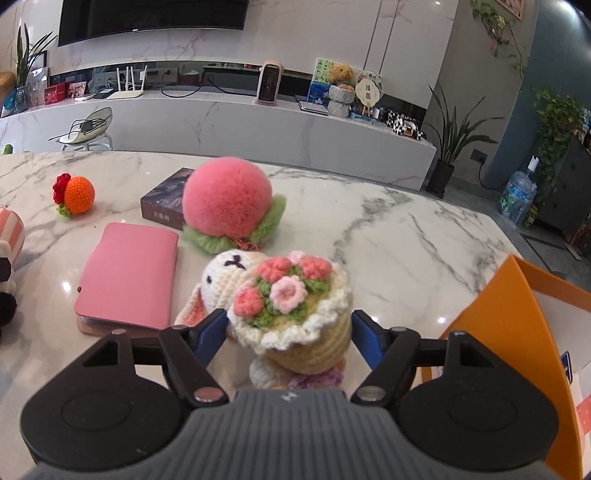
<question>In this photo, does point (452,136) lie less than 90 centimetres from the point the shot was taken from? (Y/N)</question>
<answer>N</answer>
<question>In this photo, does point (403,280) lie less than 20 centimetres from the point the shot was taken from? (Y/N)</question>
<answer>N</answer>
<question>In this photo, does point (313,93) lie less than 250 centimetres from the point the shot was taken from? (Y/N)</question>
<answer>Y</answer>
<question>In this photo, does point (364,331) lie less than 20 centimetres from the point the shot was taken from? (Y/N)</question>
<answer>Y</answer>
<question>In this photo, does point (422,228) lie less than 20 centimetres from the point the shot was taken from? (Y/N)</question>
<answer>N</answer>
